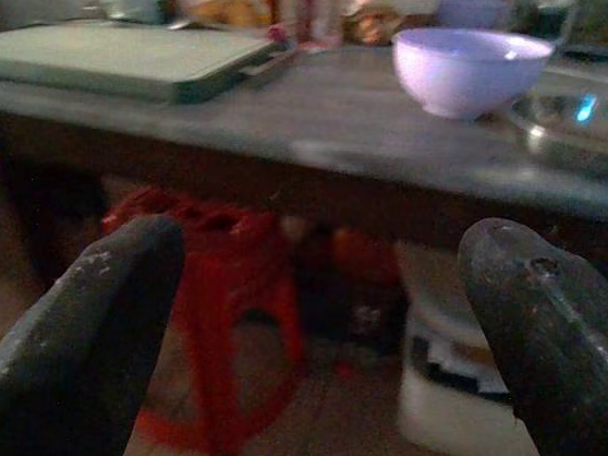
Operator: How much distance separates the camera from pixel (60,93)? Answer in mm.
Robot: about 413 mm
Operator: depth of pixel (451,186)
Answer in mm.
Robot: about 313 mm
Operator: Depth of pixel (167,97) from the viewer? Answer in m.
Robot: about 0.401 m
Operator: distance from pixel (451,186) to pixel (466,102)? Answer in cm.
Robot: about 10.7 cm
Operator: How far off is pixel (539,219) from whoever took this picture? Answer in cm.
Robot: about 30.9 cm
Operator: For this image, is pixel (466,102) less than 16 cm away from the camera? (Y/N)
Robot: N
